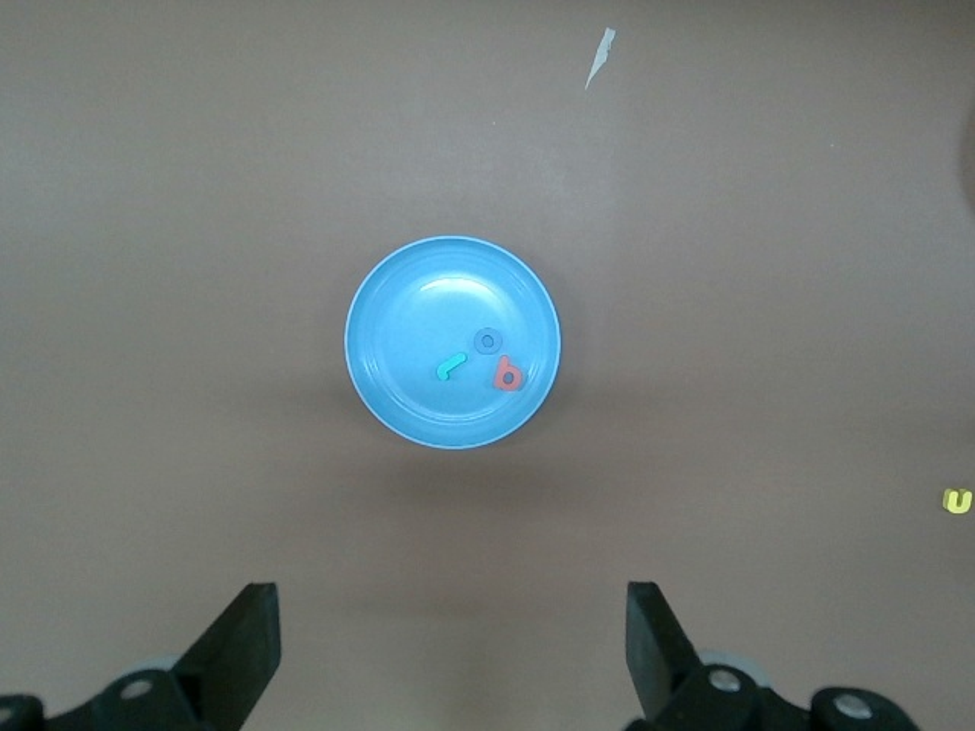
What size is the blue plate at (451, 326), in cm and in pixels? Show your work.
Actual size ≈ 19.8 cm
Edges: (345, 342), (559, 342)
Size in the image = 559 − 345 = 214 px
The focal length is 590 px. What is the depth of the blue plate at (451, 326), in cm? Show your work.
Distance from the camera = focal length × actual size ÷ size in the image = 590 × 19.8 ÷ 214 = 54.6 cm
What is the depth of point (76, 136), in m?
0.532
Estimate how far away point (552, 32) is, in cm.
52.1
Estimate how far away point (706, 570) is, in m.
0.608
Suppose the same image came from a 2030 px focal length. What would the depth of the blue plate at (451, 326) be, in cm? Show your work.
Distance from the camera = focal length × actual size ÷ size in the image = 2030 × 19.8 ÷ 214 = 187.8 cm
